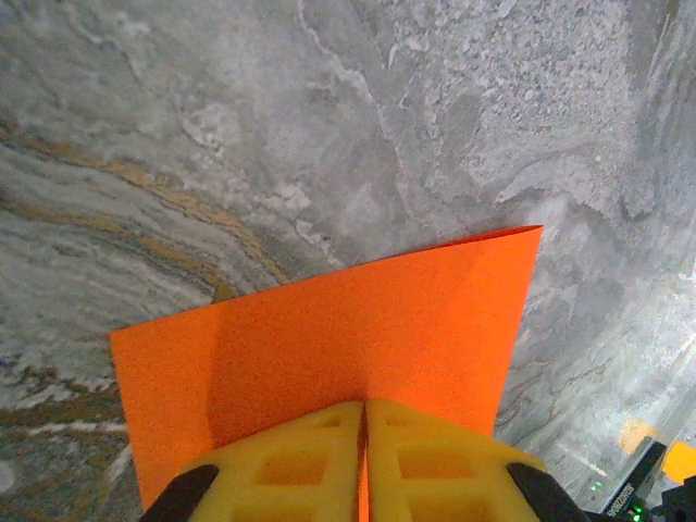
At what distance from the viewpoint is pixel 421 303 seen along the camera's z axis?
0.09 meters

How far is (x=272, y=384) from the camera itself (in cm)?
7.3

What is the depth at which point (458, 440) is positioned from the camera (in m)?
0.07

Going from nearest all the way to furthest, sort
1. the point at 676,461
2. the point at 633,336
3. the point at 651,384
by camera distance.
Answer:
the point at 633,336 < the point at 651,384 < the point at 676,461

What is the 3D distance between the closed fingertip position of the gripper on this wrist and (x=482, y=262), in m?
0.05

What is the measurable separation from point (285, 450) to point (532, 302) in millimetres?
92

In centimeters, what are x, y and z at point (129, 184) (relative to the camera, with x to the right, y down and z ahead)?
(-2.6, -0.9, 5.0)

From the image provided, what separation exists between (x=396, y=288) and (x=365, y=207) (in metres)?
0.02

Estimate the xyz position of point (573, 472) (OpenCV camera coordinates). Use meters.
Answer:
(0.124, 0.119, 0.238)

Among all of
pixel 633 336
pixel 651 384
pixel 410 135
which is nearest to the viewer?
pixel 410 135

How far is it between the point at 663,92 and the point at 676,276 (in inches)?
5.73

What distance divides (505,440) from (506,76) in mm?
125

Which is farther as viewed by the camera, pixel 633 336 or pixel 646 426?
pixel 646 426

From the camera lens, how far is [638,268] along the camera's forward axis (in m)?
0.19

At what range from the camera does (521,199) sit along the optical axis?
10.8 centimetres

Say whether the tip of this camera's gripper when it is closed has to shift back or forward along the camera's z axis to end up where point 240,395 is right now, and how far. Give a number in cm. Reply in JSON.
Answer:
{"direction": "back", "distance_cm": 2.3}

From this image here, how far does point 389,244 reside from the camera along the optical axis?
8.2 cm

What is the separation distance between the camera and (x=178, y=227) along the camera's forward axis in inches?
2.17

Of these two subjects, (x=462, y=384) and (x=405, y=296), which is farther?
(x=462, y=384)

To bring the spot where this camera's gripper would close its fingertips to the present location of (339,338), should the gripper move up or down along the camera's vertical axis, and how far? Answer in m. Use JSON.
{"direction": "up", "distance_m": 0.021}

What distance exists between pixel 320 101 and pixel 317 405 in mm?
55

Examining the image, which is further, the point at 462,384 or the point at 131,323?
the point at 462,384

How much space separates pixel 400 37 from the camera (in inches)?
2.68

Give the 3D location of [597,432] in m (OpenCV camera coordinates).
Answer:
(0.141, 0.099, 0.244)

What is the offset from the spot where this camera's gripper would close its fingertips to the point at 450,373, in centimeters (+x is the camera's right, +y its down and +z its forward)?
(2.3, -0.7, 1.5)

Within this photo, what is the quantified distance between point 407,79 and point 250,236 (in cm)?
3.7

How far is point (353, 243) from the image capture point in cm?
7.6
